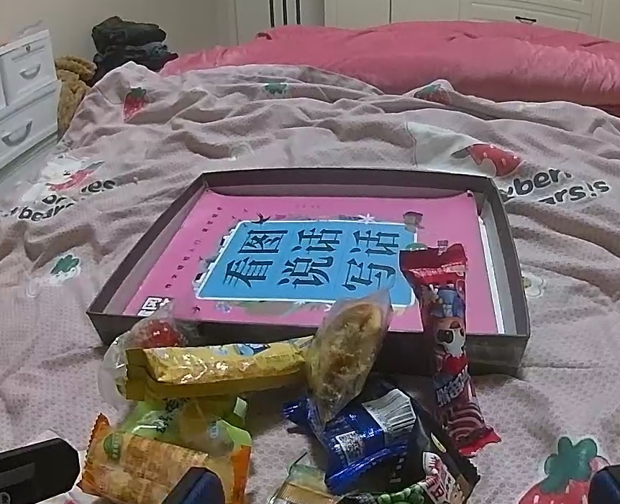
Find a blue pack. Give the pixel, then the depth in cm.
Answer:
(368,426), 19.3 cm

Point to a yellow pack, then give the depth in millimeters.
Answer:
[213,369], 225 millimeters

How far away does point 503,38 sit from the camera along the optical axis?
825 mm

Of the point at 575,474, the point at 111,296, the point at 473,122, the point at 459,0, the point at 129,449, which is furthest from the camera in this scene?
the point at 459,0

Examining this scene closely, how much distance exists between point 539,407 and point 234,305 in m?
0.221

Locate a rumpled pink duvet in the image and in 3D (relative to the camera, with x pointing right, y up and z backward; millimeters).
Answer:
[559,63], at (461, 406, -727)

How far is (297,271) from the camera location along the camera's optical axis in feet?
1.146

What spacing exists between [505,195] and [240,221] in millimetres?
262

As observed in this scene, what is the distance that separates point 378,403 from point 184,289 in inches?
7.93

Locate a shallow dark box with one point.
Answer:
(508, 300)

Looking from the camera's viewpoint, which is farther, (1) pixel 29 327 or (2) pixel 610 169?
(2) pixel 610 169

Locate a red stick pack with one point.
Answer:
[447,336]

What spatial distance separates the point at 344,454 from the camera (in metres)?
0.183

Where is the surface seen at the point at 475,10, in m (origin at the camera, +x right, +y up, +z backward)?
(0.863, 1.496, -2.232)

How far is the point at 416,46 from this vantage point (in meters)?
0.808

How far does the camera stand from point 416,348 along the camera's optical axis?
0.244 m

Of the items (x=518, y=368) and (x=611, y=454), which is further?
(x=518, y=368)

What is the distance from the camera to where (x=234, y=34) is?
324.3 cm

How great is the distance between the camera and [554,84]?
0.717 metres

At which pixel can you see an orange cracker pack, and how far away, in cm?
[149, 466], 18.9 cm

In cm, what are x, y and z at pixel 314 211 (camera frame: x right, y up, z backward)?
(0.4, 3.9, -43.0)

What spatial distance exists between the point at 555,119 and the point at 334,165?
0.338 m

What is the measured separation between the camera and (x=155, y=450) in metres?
0.194
